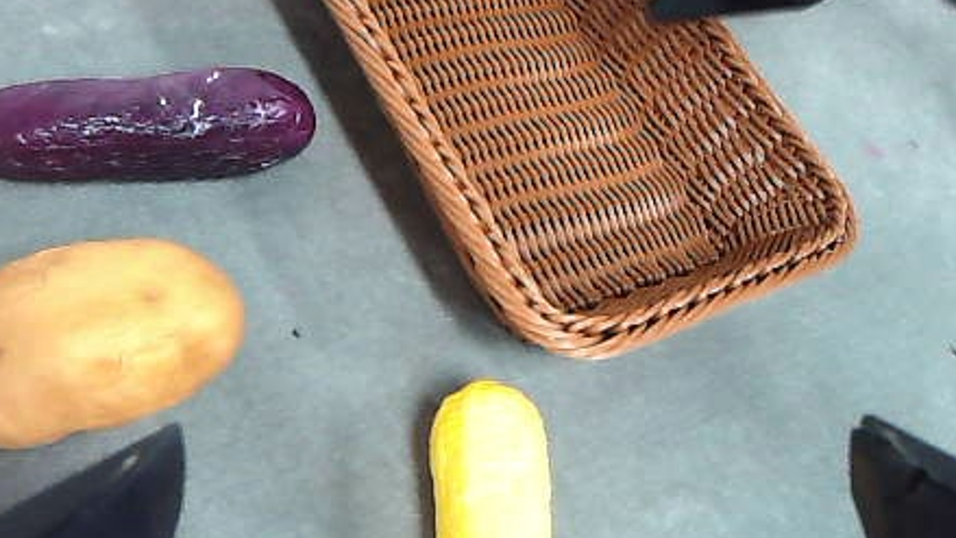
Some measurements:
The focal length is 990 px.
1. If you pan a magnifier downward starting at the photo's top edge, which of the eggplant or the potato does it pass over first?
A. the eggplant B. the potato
A.
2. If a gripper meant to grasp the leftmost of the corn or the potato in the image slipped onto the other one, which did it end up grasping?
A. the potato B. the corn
B.
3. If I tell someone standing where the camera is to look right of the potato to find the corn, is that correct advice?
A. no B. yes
B.
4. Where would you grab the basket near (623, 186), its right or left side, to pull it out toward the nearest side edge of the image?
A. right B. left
A.
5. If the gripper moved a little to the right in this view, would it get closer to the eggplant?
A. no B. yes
A.
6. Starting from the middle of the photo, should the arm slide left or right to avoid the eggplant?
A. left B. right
B.
